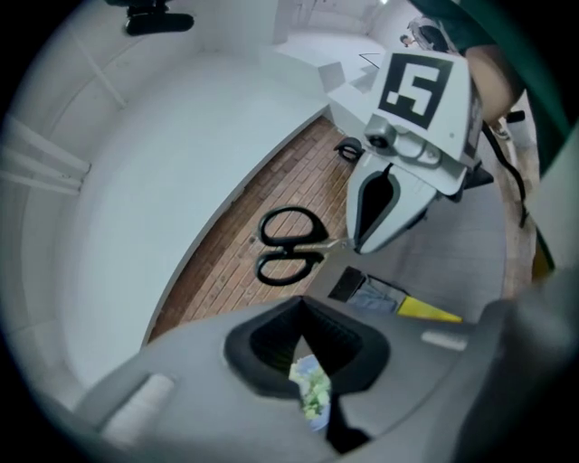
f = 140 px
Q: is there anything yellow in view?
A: Yes, a yellow patch lower right.
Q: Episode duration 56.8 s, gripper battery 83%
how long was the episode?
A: The episode lasted 56.8 s.
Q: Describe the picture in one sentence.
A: A fisheye wrist view shows a pale gripper with a black-and-white square marker at a pair of black-handled scissors, with a brick-patterned surface and large white surfaces behind.
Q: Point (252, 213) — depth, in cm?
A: Approx. 80.0cm
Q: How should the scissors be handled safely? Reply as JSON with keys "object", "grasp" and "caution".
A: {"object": "scissors", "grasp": "hold by the black handles with the blades closed", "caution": "keep the blades pointed away from people"}
